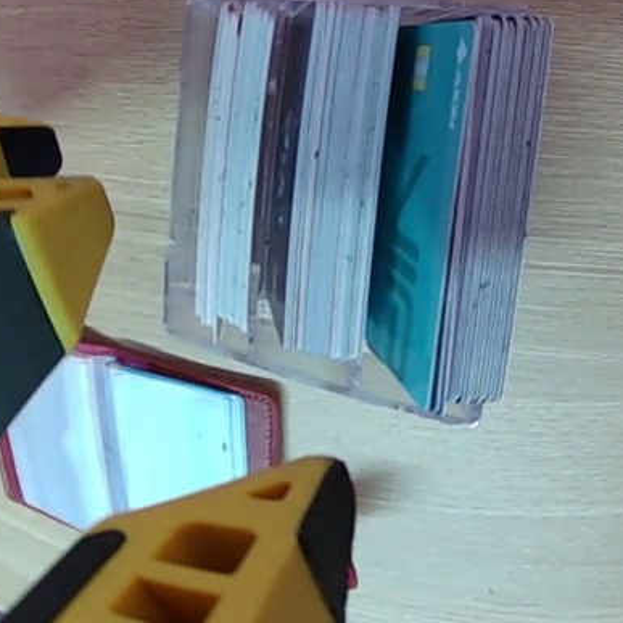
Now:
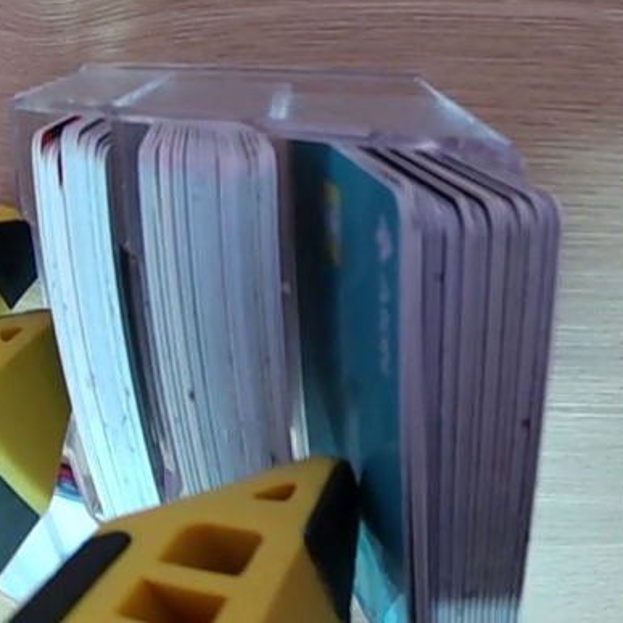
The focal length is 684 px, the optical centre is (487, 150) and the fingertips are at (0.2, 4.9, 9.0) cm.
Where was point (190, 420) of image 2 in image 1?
[310, 174]
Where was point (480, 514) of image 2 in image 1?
[497, 212]
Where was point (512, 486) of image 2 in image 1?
[518, 191]
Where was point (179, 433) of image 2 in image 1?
[299, 186]
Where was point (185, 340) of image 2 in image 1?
[322, 118]
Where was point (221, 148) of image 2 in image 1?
[368, 5]
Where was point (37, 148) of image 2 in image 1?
[225, 10]
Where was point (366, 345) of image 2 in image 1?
[439, 119]
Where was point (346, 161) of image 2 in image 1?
[441, 23]
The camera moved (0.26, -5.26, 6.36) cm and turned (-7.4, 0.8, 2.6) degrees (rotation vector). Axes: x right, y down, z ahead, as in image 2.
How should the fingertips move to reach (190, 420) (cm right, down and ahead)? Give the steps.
In image 1: (310, 174)
Lens distortion: too large to triangulate
Estimated depth ≈ 8.9 cm
Right of the camera ≈ -4.5 cm
Down from the camera ≈ 4.1 cm
Offset = (right, down, depth) − fingertips = (-4.5, 4.1, 8.9) − (0.2, 4.9, 9.0) = (-4.7, -0.8, -0.1) cm
Is that point where the fingertips would close? maybe
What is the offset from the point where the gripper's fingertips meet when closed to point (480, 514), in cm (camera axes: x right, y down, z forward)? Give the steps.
In image 1: (497, 212)
Lens distortion: too large to triangulate
Estimated depth ≈ 7.5 cm
Right of the camera ≈ -0.1 cm
Down from the camera ≈ 4.5 cm
Offset = (right, down, depth) − fingertips = (-0.1, 4.5, 7.5) − (0.2, 4.9, 9.0) = (-0.3, -0.4, -1.5) cm
Is that point where the fingertips would close? yes
